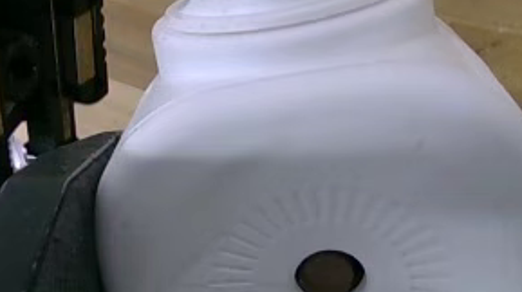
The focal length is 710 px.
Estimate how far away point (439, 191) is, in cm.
7.9
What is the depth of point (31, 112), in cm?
17.3
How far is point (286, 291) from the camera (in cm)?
8.5
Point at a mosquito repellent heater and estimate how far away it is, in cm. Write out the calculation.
Pixel: (331, 256)
Endpoints: (121, 139), (515, 102)
Apparent span = √((515 - 121)² + (139 - 102)²) = 396 px
Actual span ≈ 4.6 cm
Depth = focal length × actual span / apparent span = 710 × 4.6 / 396 = 8.2 cm
